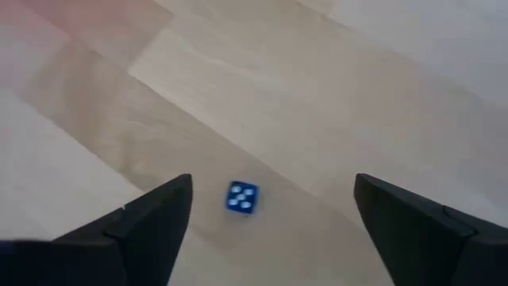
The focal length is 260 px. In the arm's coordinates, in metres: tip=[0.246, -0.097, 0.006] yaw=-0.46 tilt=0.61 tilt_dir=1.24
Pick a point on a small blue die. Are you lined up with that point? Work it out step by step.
Small blue die: at (242, 197)
Spot straight below the gripper: (276, 190)
Error right in the image: about -0.017 m
Error up in the image: about -0.004 m
Image right, in the arm's axes = (cos(yaw), sin(yaw)) = (cos(-0.46), sin(-0.46)) = (0.896, -0.444)
Image up, in the arm's axes = (-sin(yaw), cos(yaw)) = (0.444, 0.896)
Move = error right * image right + error up * image up = -0.017 * (0.896, -0.444) + (-0.004) * (0.444, 0.896) = (-0.017, 0.004) m
Goal = tip + move = (0.246, -0.097) + (-0.017, 0.004) = (0.229, -0.093) m
Length of the move = sqrt((-0.017)^2 + 0.004^2) = 0.017 m
Lined up (within 0.02 m)? 0.017 < 0.02, so yes
